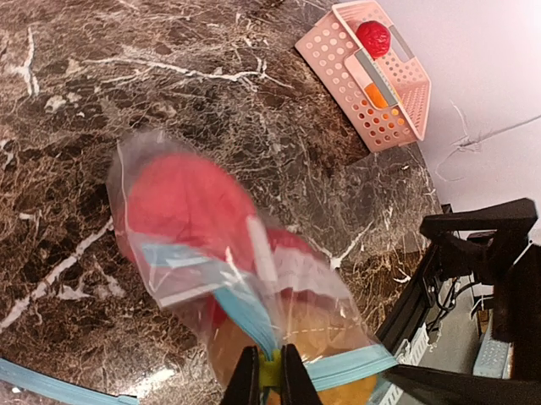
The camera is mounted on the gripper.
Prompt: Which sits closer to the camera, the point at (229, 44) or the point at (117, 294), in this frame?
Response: point at (117, 294)

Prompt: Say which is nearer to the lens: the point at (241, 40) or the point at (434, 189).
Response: point at (241, 40)

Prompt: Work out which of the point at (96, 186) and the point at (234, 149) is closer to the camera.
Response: point at (96, 186)

